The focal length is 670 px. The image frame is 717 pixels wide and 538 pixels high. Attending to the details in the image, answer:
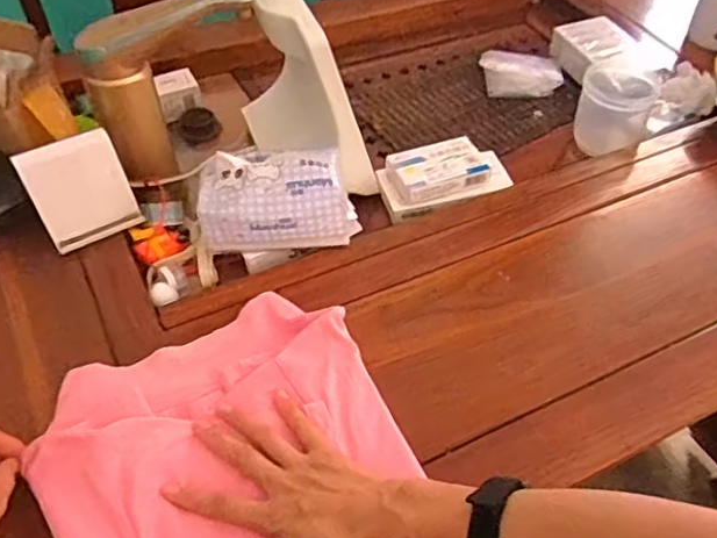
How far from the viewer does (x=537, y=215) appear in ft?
2.38

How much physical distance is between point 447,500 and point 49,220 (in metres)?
0.46

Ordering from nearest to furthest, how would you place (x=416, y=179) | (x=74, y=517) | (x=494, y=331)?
(x=74, y=517), (x=494, y=331), (x=416, y=179)

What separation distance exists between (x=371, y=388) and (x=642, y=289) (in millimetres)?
296

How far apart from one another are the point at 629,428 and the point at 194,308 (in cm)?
40.2

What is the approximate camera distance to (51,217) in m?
0.66

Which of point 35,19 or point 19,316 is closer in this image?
point 19,316

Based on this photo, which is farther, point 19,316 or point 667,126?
point 667,126

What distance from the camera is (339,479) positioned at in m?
0.47

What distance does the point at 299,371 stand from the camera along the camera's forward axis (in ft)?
1.83

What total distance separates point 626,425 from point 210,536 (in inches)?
13.56

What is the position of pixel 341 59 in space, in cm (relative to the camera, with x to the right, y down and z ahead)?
(-2.1, -29.4, 100.0)

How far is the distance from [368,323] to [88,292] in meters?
0.26

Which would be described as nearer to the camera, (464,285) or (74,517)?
(74,517)

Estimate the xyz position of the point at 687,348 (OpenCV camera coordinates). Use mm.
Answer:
(309, 75, 604)

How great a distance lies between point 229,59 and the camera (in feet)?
3.13

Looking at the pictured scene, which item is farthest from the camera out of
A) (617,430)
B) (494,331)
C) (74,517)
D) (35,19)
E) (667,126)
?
(35,19)

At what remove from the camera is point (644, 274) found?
0.66 meters

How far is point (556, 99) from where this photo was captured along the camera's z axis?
91.6 cm

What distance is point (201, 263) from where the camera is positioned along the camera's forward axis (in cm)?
67.6

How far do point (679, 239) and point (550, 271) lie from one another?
0.14m

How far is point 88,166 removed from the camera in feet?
2.17

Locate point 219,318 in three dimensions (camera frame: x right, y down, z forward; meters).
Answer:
(-0.122, 0.047, 0.607)
